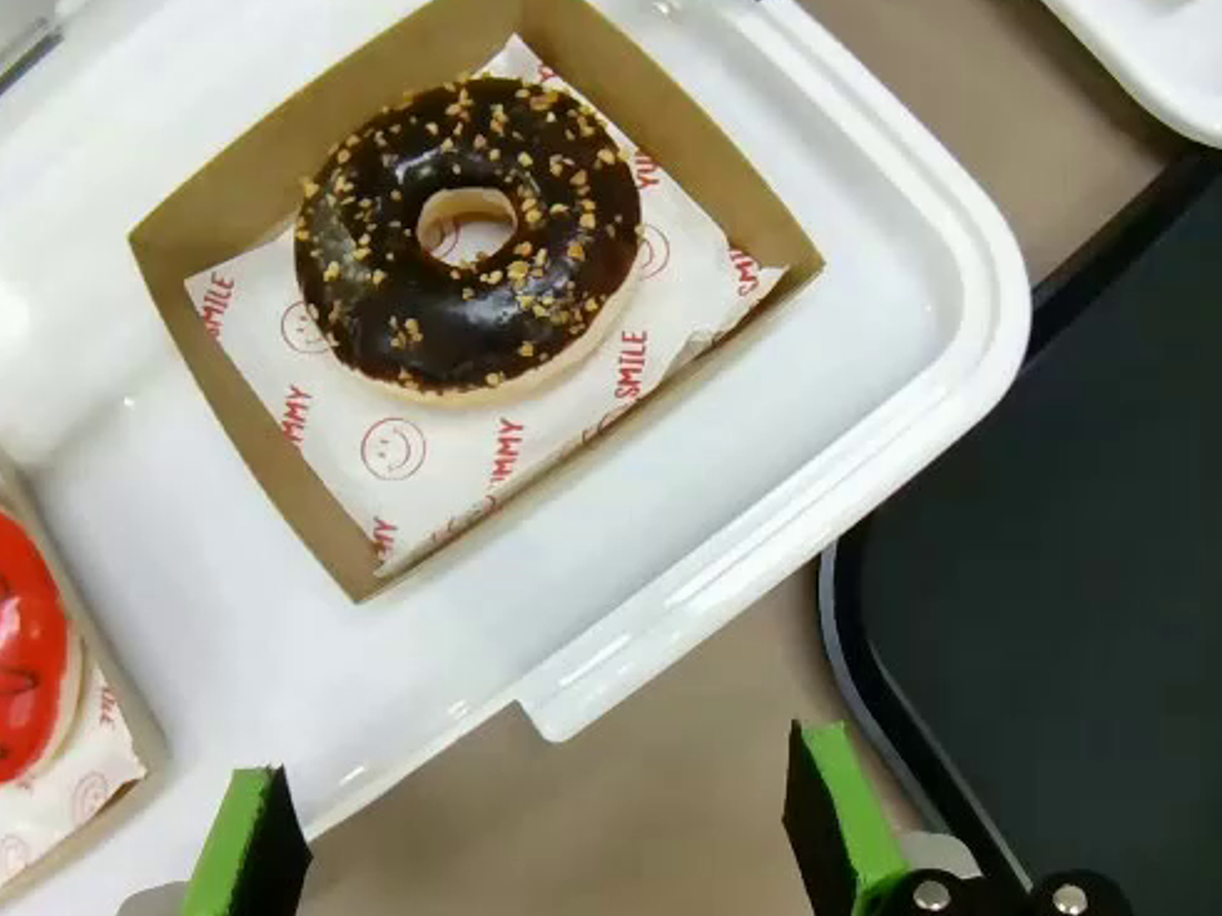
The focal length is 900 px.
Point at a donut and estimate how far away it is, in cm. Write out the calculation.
Location: (429, 329)
Edge pixels: (321, 332), (620, 152)
Size in pixels = √((620 − 321)² + (332 − 152)²) = 349 px
Physical size ≈ 9.0 cm
Distance = focal length × physical size / size in pixels = 900 × 9.0 / 349 = 23.2 cm
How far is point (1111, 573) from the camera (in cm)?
21.9
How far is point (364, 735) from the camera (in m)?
0.243
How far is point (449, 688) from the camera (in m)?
0.239
